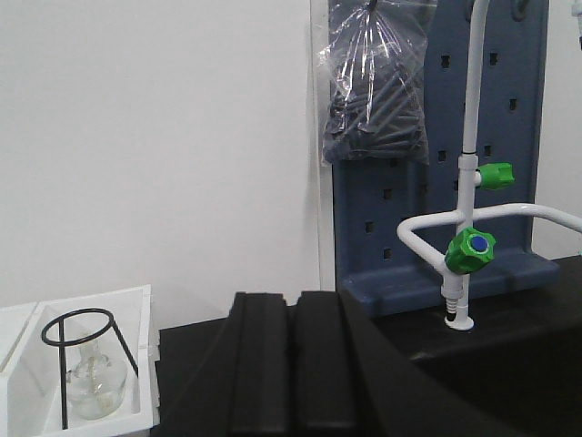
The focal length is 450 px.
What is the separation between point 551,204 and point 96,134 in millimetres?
847

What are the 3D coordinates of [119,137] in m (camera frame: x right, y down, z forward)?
(-0.261, -0.105, 0.683)

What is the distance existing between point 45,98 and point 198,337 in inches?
16.91

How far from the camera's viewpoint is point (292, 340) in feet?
0.315

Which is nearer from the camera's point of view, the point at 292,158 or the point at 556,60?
the point at 292,158

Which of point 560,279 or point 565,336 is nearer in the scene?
point 565,336

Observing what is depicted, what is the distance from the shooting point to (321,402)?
0.078 metres

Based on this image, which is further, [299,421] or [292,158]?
[292,158]

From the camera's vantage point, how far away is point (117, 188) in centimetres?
70.1

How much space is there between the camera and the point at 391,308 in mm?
743

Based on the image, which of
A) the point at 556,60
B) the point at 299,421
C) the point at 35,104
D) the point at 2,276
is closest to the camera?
the point at 299,421

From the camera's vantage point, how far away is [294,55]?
71.9cm

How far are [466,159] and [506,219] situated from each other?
10.79 inches

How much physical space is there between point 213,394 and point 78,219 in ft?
2.283

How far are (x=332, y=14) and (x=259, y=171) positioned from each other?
0.270 metres

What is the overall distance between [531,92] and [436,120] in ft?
0.608

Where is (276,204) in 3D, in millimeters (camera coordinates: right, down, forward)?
(-26, -3, 772)

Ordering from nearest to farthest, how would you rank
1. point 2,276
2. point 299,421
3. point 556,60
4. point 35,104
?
point 299,421 < point 35,104 < point 2,276 < point 556,60

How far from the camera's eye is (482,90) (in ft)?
2.558

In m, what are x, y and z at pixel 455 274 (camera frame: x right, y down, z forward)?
(0.183, 0.077, 0.511)

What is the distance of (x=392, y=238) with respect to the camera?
81.1cm

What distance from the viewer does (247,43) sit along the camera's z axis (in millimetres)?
697

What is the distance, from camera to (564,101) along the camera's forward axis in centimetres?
85.0
